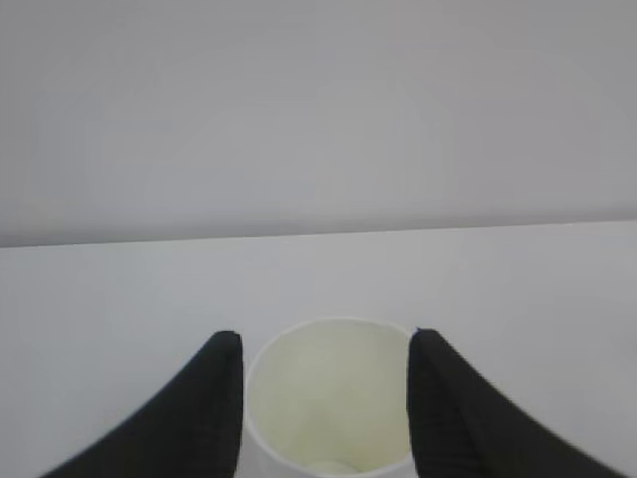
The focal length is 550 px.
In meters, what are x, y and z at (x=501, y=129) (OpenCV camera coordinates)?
(0.177, -0.106, 0.530)

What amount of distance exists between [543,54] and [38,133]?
45.3cm

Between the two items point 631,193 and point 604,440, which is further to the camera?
point 631,193

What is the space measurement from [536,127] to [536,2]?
0.396 ft

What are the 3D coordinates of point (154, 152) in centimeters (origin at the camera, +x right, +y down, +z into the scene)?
(-15.1, -8.0, 50.5)

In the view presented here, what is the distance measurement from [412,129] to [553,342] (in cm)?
22.5

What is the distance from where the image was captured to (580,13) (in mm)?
474

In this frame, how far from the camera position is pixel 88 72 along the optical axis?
0.458 m

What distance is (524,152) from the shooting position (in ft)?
1.800

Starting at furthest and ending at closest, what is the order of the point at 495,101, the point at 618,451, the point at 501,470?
the point at 495,101
the point at 618,451
the point at 501,470

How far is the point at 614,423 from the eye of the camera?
38.2 centimetres

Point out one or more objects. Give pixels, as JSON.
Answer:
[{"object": "paper cup", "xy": [328, 407]}]

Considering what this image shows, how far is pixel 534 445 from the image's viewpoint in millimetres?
74

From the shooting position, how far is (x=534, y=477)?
0.220 ft

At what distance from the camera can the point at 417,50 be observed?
1.544 feet

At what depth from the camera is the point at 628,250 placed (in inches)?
21.28

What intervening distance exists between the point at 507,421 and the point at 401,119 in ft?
1.491
